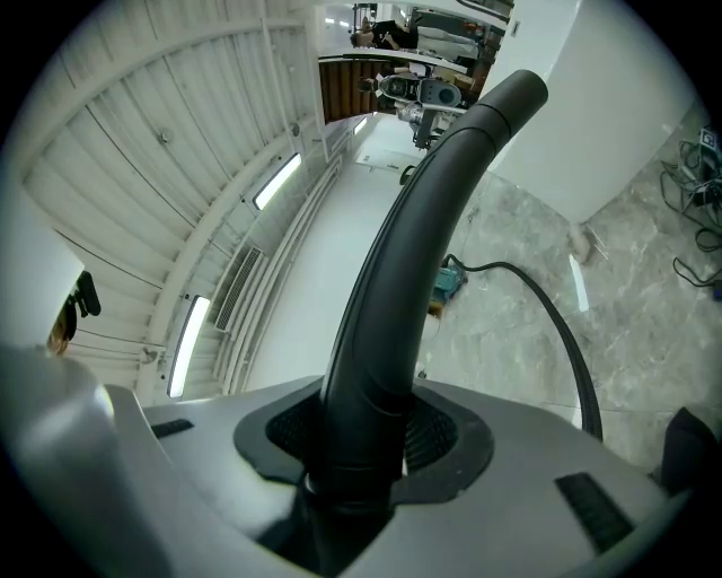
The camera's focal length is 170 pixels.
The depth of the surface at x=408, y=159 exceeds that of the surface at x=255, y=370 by 5.8 feet.
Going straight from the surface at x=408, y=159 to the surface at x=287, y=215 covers 12.9 feet.
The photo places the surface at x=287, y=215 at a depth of 9.8 feet.
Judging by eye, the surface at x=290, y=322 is 9.0 feet from the camera.
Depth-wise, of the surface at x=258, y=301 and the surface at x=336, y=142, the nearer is the surface at x=258, y=301.
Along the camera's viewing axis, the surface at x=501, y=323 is 3.2 feet out.
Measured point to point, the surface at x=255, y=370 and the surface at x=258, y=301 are 4.0 feet apart.
